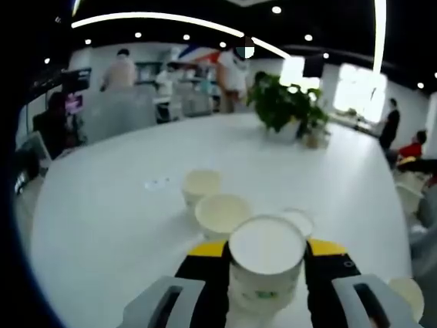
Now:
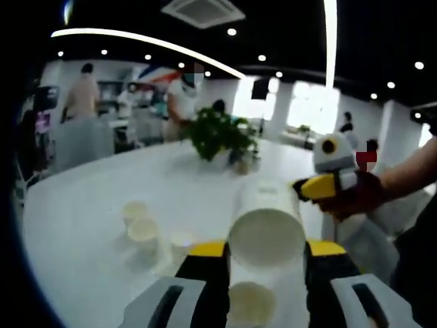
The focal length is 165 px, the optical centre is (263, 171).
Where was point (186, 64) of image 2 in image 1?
[228, 43]
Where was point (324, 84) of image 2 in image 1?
[371, 68]
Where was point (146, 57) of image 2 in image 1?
[185, 37]
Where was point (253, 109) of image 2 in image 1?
hidden
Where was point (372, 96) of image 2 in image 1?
[419, 85]
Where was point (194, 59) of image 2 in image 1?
[238, 38]
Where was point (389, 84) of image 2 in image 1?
[436, 74]
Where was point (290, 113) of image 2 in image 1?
[337, 96]
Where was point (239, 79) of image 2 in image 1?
[283, 59]
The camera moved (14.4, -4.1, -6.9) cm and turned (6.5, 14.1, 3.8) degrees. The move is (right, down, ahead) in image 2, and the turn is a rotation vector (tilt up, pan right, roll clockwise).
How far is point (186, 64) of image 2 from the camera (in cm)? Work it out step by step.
Match in image 1: (228, 43)
Lens distortion: too large to triangulate
Depth ≈ 447.1 cm
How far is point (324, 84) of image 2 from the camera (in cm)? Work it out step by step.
Match in image 1: (371, 68)
Lens distortion: too large to triangulate
Depth ≈ 462.2 cm
